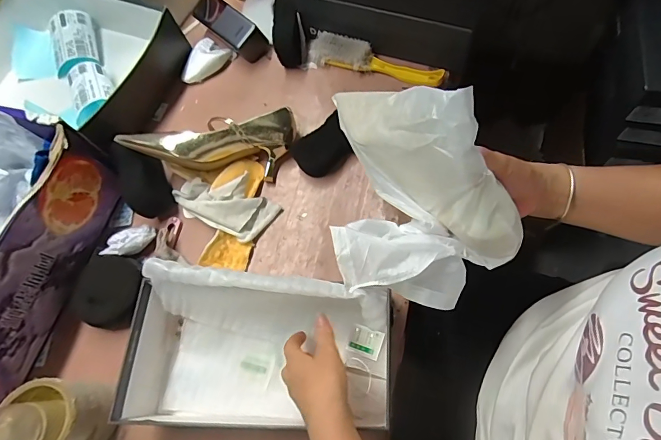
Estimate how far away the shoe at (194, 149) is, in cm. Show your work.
Edges: (115, 143), (292, 115)
True size across the view ≈ 26.3 cm
Size in pixels = sqrt((292 - 115)^2 + (143 - 115)^2) = 179 px
Focal length ≈ 400 px
Distance = focal length * true size / size in pixels = 400 * 26.3 / 179 = 58.8 cm
